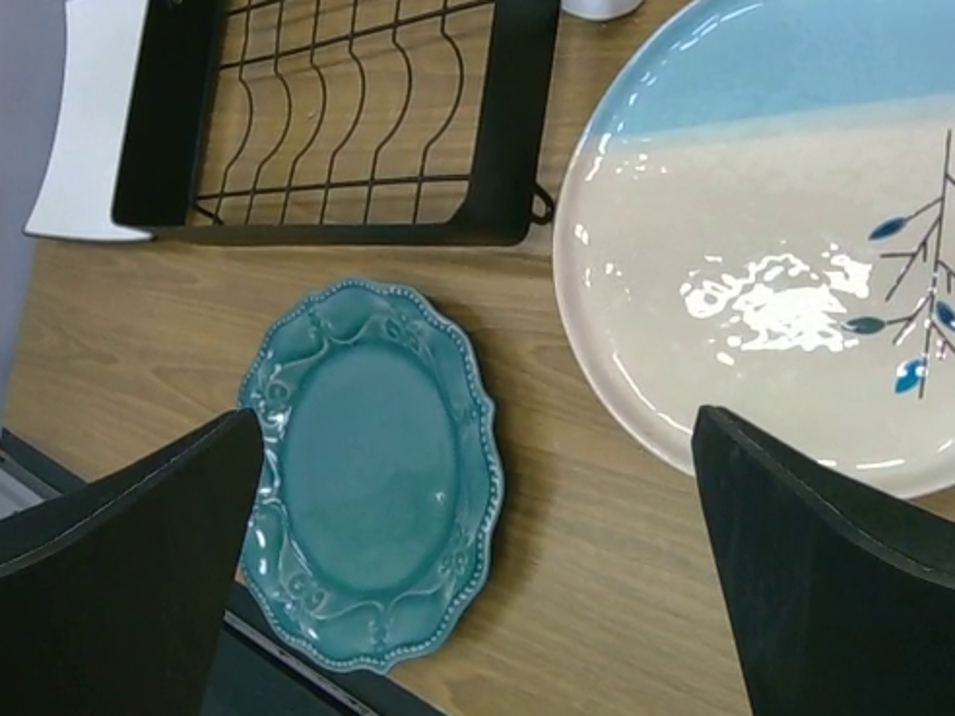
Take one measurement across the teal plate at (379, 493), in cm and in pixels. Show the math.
Physical size ≈ 19.5 cm
Edges: (368, 282), (373, 668)
Apparent size = √((373 − 368)² + (668 − 282)²) = 386 px
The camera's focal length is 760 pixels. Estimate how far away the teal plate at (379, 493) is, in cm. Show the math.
Depth = focal length × physical size ÷ apparent size = 760 × 19.5 ÷ 386 = 38.4 cm
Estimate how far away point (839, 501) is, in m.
0.093
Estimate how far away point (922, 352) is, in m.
0.256
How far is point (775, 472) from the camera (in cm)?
10.4
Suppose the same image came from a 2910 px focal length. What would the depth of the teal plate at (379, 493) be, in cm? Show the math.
Depth = focal length × physical size ÷ apparent size = 2910 × 19.5 ÷ 386 = 147.0 cm
